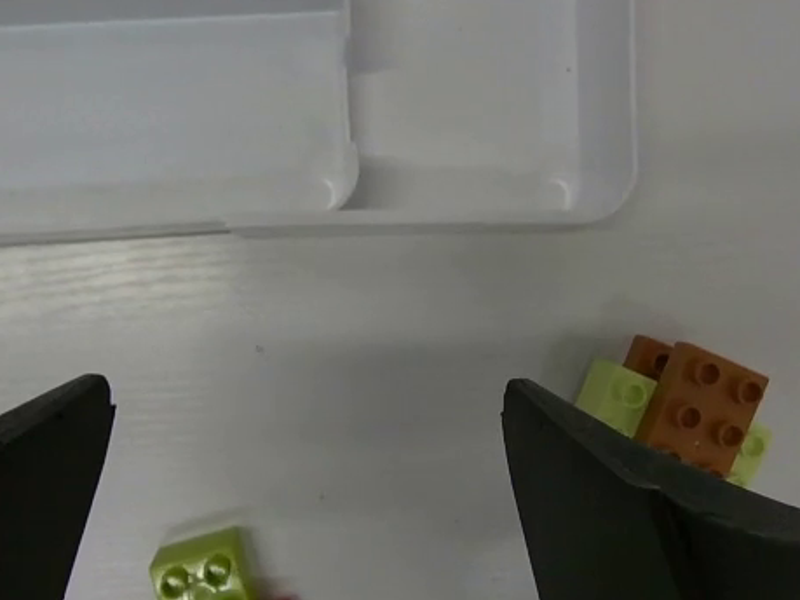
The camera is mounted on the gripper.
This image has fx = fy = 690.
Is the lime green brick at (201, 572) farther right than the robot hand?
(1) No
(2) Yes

1

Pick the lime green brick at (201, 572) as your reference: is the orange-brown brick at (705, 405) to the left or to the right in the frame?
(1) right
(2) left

1

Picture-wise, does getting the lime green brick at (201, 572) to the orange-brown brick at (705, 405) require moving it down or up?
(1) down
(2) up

2

